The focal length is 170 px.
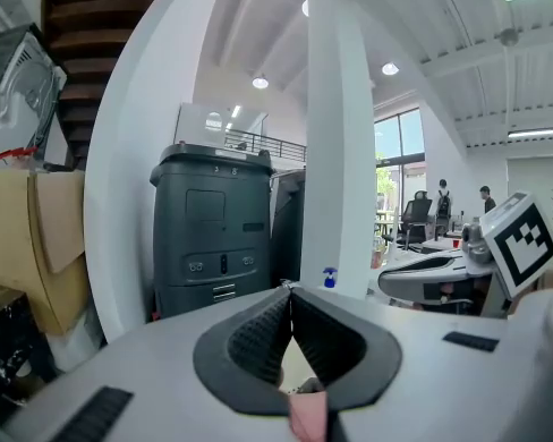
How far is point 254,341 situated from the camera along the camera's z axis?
7.5cm

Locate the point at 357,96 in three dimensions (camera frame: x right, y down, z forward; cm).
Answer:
(32.9, -50.2, 54.6)

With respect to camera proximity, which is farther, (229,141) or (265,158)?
(229,141)

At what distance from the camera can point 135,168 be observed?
64.2 cm

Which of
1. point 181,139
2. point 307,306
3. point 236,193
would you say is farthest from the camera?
point 181,139

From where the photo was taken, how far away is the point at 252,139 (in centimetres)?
530.8

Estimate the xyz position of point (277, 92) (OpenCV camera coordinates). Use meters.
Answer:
(-0.026, -4.135, 4.620)

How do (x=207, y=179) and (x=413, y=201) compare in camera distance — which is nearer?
(x=207, y=179)

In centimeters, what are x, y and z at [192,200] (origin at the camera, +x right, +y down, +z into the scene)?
(-33.2, -7.7, 63.5)

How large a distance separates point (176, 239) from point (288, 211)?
68.1 cm

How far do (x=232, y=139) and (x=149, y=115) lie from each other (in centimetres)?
502.0

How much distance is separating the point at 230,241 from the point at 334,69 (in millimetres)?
864

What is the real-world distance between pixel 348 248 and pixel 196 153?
25.98 inches

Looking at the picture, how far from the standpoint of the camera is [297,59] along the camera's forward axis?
3462mm

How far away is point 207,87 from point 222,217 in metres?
5.084

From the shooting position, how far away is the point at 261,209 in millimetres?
820

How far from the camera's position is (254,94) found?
4.377 meters

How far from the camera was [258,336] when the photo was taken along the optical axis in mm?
79

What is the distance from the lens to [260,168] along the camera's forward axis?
2.517 ft

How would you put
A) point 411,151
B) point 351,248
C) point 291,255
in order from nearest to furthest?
1. point 351,248
2. point 291,255
3. point 411,151

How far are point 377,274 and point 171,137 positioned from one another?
197.1 centimetres

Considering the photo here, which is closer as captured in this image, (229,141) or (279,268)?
(279,268)

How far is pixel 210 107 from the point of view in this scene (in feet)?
5.495
